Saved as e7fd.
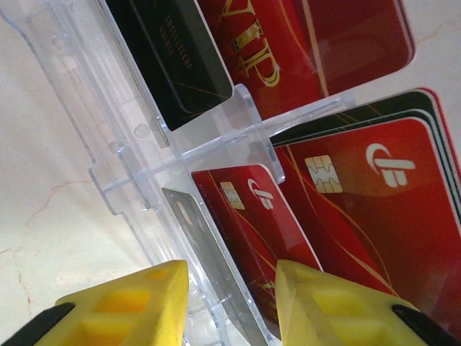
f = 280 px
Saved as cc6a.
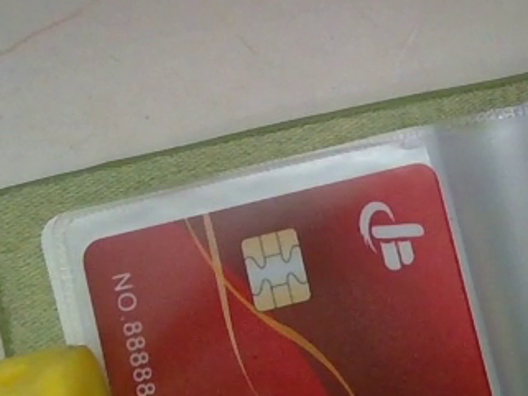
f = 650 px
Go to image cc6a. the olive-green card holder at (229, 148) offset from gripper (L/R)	left by 2 cm
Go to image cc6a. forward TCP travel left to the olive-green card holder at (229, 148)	2 cm
